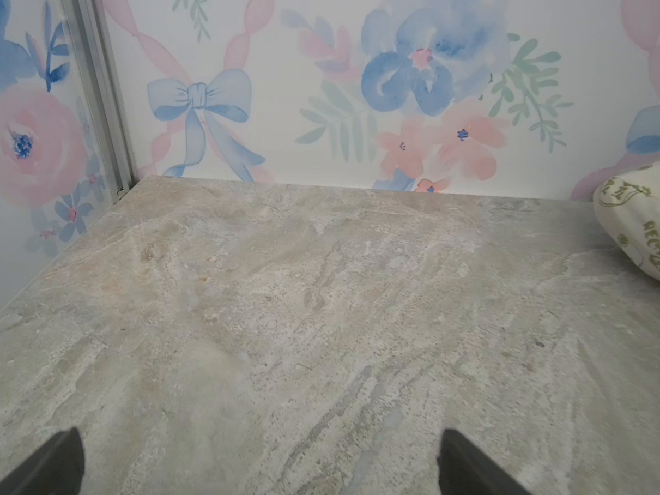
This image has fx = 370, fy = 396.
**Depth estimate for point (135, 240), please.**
0.348 meters

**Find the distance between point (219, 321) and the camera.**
0.275 meters

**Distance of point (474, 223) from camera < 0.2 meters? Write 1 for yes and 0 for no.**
0

